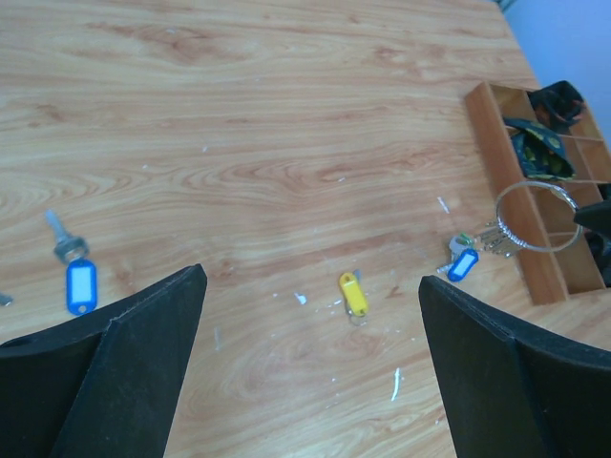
Question: If the yellow-tagged key at (x=348, y=283) were nudged slightly to the right from the camera's view, would the yellow-tagged key at (x=348, y=283) and the blue tag at (x=81, y=277) end up closer together or further apart?
Answer: Further apart

Question: If a scanner read the photo column by column starting from the left, which would it reach first: the blue tag at (x=81, y=277) or the yellow-tagged key at (x=348, y=283)?
Answer: The blue tag

